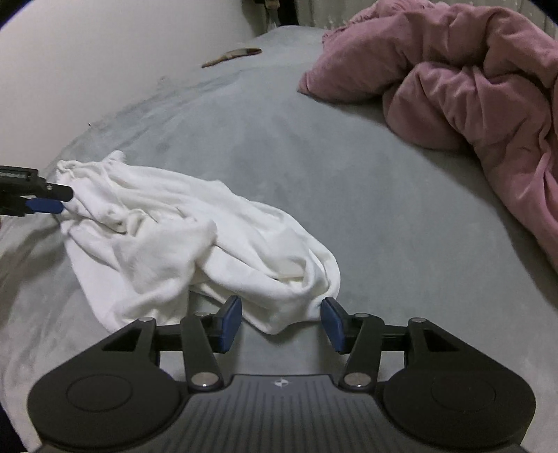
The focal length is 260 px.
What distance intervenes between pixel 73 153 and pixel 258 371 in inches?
22.10

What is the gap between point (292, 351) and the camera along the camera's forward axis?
6.39 inches

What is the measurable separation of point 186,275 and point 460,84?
12.66 inches

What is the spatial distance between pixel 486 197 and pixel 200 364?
0.318m

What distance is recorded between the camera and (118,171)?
0.267m

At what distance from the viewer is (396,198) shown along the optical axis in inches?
9.39

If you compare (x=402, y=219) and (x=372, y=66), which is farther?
(x=372, y=66)

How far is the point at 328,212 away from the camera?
0.235m

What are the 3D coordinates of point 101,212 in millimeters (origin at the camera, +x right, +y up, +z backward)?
(-202, 32, -241)

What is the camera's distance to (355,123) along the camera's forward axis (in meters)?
0.339

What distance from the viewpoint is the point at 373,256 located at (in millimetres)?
200

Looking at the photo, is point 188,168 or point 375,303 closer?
point 375,303

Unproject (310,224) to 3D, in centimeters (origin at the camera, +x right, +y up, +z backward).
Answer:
(2.7, 1.4, -22.8)

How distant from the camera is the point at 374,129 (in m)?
0.325

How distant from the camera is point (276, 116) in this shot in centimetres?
37.3

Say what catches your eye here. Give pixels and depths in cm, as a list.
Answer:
- quilt (470,86): 18.0 cm
- white wall (104,52): 82.0 cm

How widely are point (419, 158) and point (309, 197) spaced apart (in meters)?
0.156

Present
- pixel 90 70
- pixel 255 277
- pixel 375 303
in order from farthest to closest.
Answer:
pixel 90 70 > pixel 375 303 > pixel 255 277
